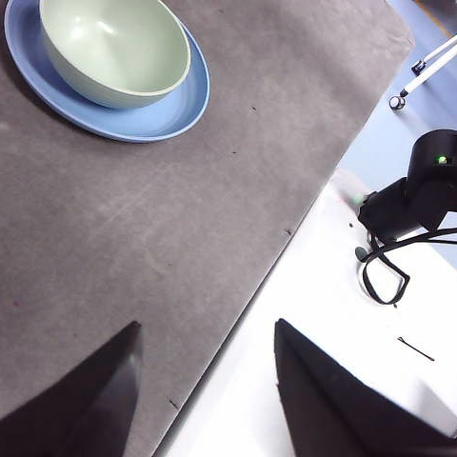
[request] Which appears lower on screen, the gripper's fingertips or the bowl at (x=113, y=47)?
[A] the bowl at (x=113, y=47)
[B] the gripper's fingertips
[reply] B
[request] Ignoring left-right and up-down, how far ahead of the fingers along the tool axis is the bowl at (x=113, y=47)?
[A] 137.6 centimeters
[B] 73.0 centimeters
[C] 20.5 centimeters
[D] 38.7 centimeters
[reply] D
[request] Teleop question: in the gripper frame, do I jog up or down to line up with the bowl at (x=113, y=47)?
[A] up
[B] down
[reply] A
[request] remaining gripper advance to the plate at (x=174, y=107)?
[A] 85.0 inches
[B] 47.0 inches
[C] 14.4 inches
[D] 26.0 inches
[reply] C
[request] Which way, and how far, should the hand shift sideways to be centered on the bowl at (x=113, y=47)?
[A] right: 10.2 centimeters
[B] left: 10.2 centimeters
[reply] B
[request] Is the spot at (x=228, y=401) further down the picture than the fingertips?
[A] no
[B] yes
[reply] B
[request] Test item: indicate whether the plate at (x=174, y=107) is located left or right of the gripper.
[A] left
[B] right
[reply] A
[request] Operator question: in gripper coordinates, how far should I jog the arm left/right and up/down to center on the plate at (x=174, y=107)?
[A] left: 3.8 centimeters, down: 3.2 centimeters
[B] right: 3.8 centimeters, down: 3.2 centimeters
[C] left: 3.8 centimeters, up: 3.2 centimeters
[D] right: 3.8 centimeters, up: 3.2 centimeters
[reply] C
